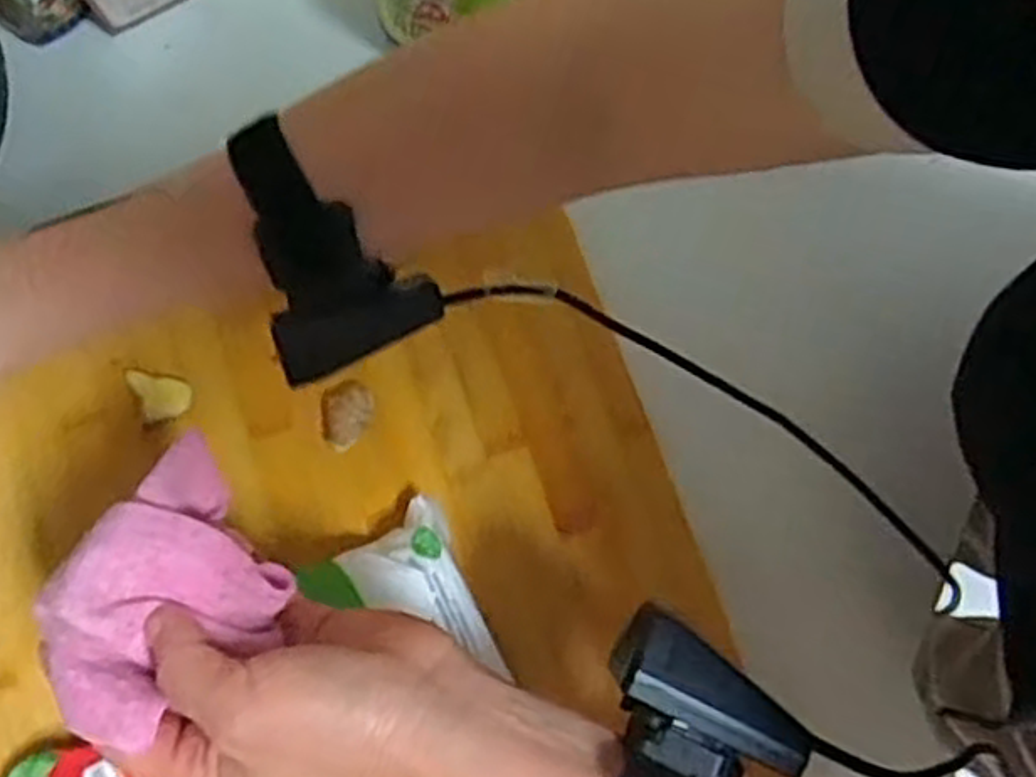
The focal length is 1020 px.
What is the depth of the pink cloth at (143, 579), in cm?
37.7
